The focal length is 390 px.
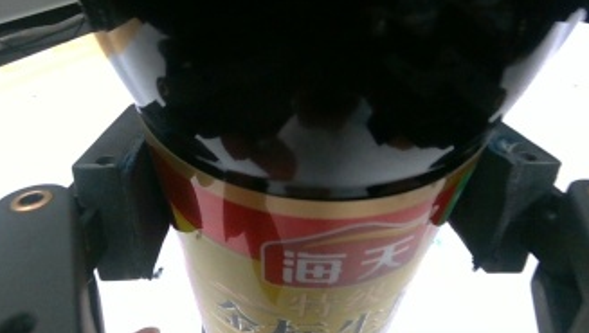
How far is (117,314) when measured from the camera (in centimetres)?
21.1

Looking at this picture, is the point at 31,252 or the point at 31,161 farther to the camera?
the point at 31,161

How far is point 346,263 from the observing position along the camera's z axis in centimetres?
7.6

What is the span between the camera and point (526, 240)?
88 mm

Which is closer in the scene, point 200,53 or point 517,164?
point 200,53

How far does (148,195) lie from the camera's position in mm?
86

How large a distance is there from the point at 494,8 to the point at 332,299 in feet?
0.21

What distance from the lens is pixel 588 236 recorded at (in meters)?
0.07

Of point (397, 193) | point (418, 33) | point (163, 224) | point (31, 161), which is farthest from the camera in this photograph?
point (31, 161)

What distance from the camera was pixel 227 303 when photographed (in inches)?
3.64

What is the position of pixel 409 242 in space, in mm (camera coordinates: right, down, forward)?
(22, 15, 78)

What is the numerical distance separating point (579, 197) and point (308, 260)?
5.2cm

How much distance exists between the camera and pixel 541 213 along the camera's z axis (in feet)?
0.28

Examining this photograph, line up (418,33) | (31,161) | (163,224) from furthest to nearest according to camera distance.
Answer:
(31,161)
(163,224)
(418,33)

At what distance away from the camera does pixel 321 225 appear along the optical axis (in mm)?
69

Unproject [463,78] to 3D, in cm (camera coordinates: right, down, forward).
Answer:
(2.2, -1.2, 5.2)

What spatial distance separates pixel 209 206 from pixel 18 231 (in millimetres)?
32

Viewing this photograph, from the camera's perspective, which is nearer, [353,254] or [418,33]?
[418,33]

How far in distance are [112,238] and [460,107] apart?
0.232 ft

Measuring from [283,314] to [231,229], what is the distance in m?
0.03

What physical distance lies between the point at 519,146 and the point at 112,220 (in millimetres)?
87

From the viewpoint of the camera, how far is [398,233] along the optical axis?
7.4 cm

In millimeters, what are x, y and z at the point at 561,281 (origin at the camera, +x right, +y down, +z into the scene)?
(52, 22, 78)
